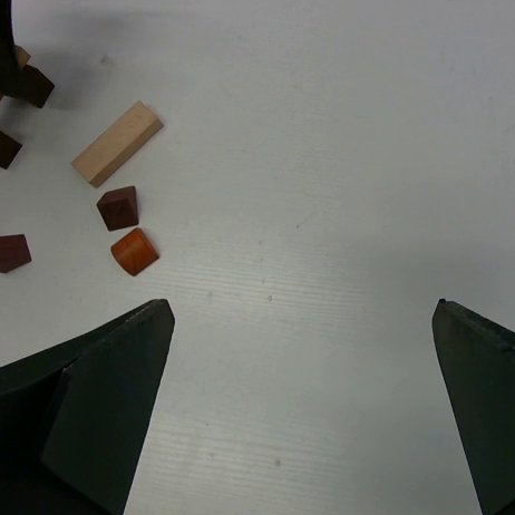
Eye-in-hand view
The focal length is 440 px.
Question: If I flick the light tan wooden block at (116, 145) sideways toward whichever left-or-right border of the image is closest, does it go left or right?
Answer: Left

Question: Which edge of the image, right or left, should be trimmed inward to remove the reddish-brown block at (2, 253) while keeping the light tan wooden block at (116, 145)?
Answer: Left

Question: If you swept your eyes up from the bottom edge of the picture, which of the light tan wooden block at (116, 145) or the reddish-brown block at (2, 253) would you come to first?
Answer: The reddish-brown block

